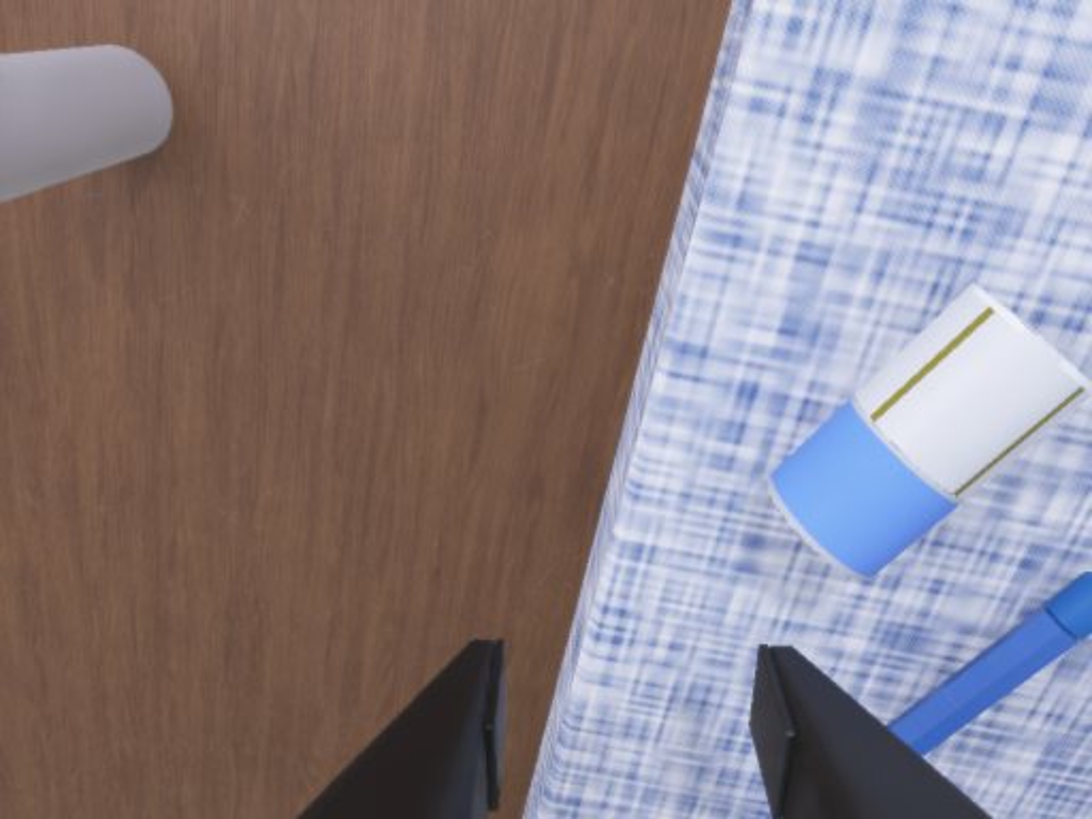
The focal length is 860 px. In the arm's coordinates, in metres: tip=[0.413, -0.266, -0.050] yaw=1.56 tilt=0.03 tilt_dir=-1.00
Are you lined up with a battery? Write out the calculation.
Battery: pixel (924, 434)
Where the gripper would land: (622, 513)
Error right in the image ~ 0.048 m
Error up in the image ~ 0.034 m
Image right, in the arm's axes = (cos(yaw), sin(yaw)) = (cos(1.56), sin(1.56)) = (0.011, 1.000)
Image up, in the arm's axes = (-sin(yaw), cos(yaw)) = (-1.000, 0.011)
Move = error right * image right + error up * image up = 0.048 * (0.011, 1.000) + 0.034 * (-1.000, 0.011) = (-0.033, 0.048) m
Goal = tip + move = (0.413, -0.266) + (-0.033, 0.048) = (0.380, -0.218) m
Length of the move = sqrt((-0.033)**2 + 0.048**2) = 0.058 m
Lined up (within 0.02 m)? 0.058 >= 0.02, so no
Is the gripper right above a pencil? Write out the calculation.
Pencil: pixel (999, 668)
Where the gripper would land: (622, 513)
Error right in the image ~ 0.080 m
Error up in the image ~ -0.029 m
Image right, in the arm's axes = (cos(yaw), sin(yaw)) = (cos(1.56), sin(1.56)) = (0.011, 1.000)
Image up, in the arm's axes = (-sin(yaw), cos(yaw)) = (-1.000, 0.011)
Move = error right * image right + error up * image up = 0.080 * (0.011, 1.000) + (-0.029) * (-1.000, 0.011) = (0.030, 0.080) m
Goal = tip + move = (0.413, -0.266) + (0.030, 0.080) = (0.443, -0.186) m
Length of the move = sqrt(0.030**2 + 0.080**2) = 0.085 m
Lined up (within 0.02 m)? 0.085 >= 0.02, so no
